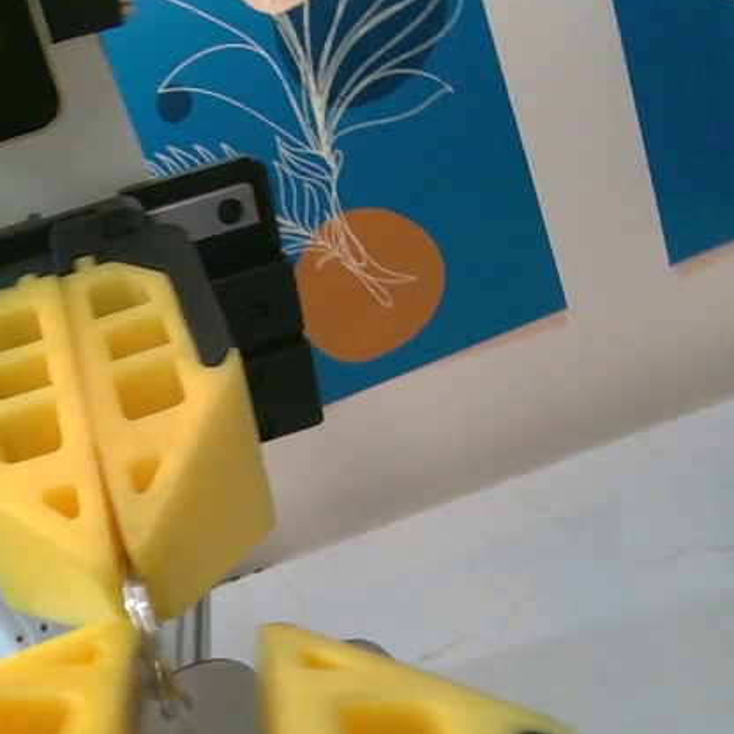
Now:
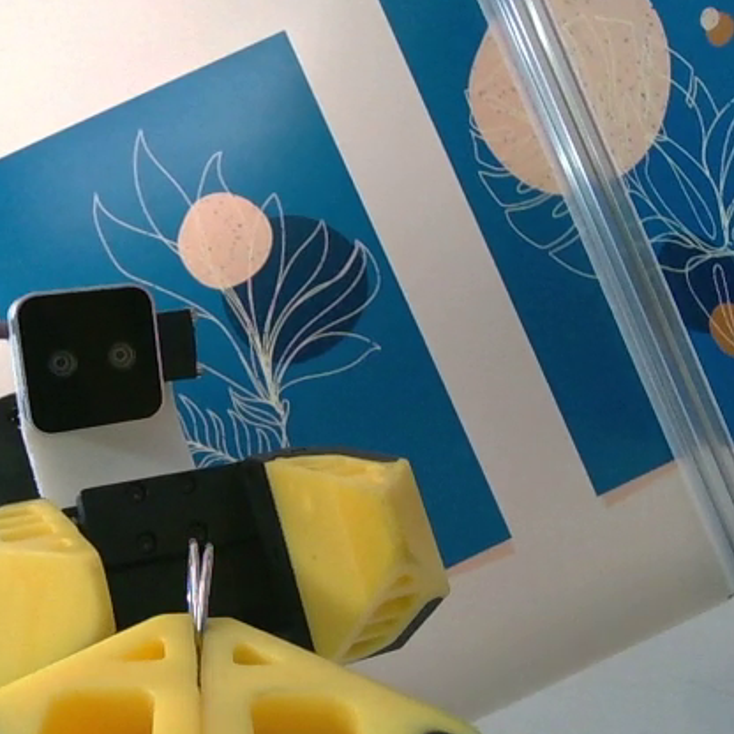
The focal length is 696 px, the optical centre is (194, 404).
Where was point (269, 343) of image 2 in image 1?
[324, 82]
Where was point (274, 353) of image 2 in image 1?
[329, 95]
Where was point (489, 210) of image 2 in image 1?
out of view
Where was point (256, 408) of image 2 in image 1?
[305, 160]
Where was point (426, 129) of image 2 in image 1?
out of view
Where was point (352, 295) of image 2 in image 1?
[426, 22]
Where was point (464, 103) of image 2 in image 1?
out of view
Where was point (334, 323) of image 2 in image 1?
[401, 58]
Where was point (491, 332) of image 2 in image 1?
[586, 71]
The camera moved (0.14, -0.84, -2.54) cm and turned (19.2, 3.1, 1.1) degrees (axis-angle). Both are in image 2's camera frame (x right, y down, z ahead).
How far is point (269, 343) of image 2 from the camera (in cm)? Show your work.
Same point in image 1: (324, 82)
Lens distortion: small
Without the rotation = (324, 82) rotated by (-19.2, -3.1, -1.1) degrees = (272, 335)
Shift in y = 335 - 343 = -8 px, too small to triangulate
Depth by eye ~ 75.7 cm
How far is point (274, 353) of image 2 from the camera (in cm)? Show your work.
Same point in image 1: (329, 95)
Lens distortion: small
Without the rotation = (329, 95) rotated by (-19.2, -3.1, -1.1) degrees = (277, 346)
Shift in y = 346 - 353 = -7 px, too small to triangulate
Depth by eye ~ 75.8 cm
